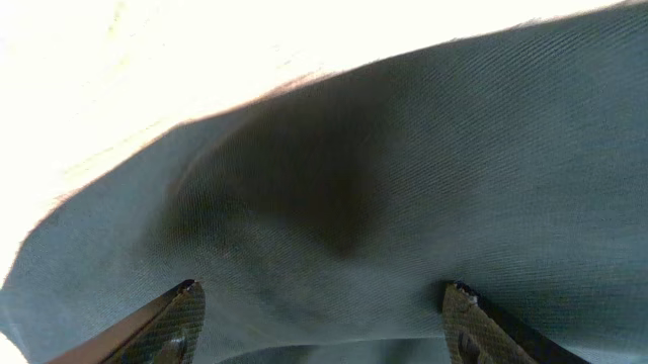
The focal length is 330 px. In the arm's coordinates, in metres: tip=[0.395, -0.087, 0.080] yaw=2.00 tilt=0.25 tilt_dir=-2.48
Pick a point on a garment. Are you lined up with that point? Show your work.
Garment: at (443, 167)
Where the gripper would land: (324, 272)
Gap right in the picture ≈ 0.034 m
Gap up in the picture ≈ 0.037 m
Picture right, in the arm's axes = (cos(yaw), sin(yaw)) = (cos(2.00), sin(2.00)) = (-0.416, 0.909)
Picture up, in the arm's axes = (-sin(yaw), cos(yaw)) = (-0.909, -0.416)
Move = gap right · picture right + gap up · picture up = 0.034 · (-0.416, 0.909) + 0.037 · (-0.909, -0.416) = (-0.048, 0.016) m
Goal = tip + move = (0.395, -0.087) + (-0.048, 0.016) = (0.347, -0.071) m
Length of the move = √((-0.048)² + 0.016²) = 0.051 m
Lined up (within 0.02 m)? 0.051 ≥ 0.02, so no
